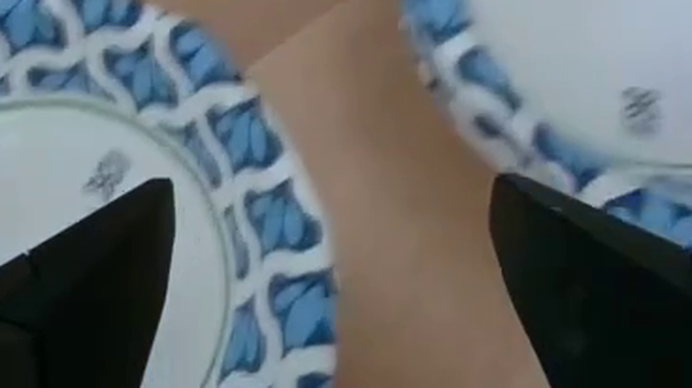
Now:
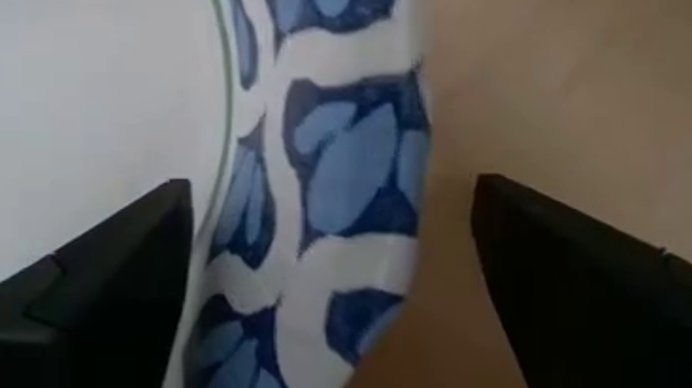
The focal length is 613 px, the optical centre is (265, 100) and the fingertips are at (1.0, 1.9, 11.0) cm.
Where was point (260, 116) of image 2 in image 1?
[251, 294]
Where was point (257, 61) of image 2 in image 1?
[248, 264]
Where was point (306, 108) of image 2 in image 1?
[280, 287]
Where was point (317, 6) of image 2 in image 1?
[286, 239]
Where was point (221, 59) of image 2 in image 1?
[222, 268]
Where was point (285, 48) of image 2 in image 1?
[267, 258]
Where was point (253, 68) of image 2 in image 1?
[246, 268]
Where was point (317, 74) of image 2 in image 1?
[286, 270]
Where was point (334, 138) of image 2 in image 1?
[295, 301]
